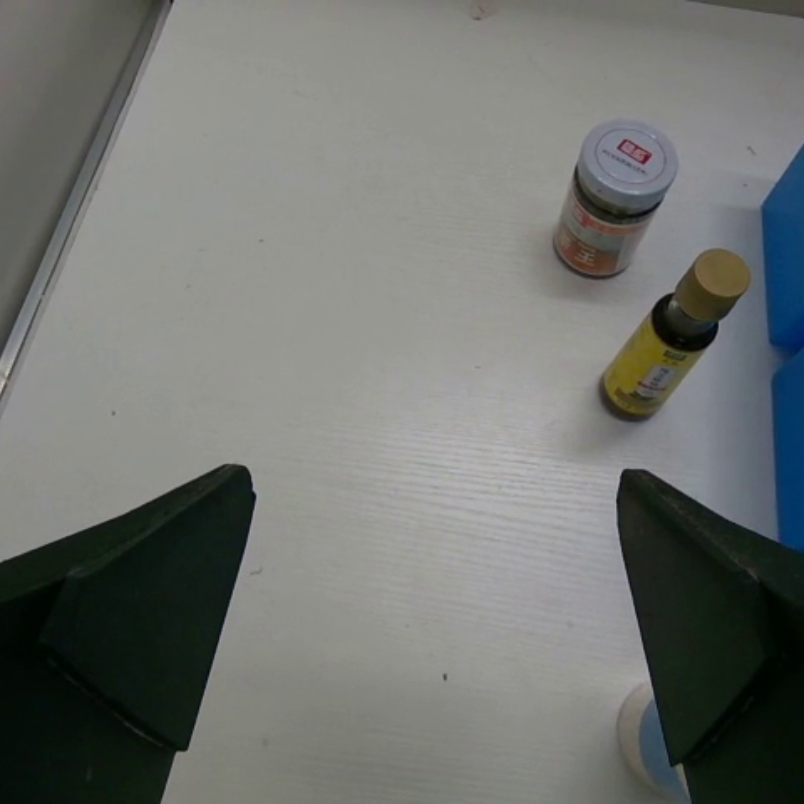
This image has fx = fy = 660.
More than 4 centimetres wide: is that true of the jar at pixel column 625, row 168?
yes
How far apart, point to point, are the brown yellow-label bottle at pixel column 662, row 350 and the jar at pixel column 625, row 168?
approximately 12.5 centimetres
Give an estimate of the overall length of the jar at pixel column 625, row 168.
approximately 10.6 centimetres
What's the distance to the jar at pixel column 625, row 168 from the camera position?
approximately 40.2 centimetres
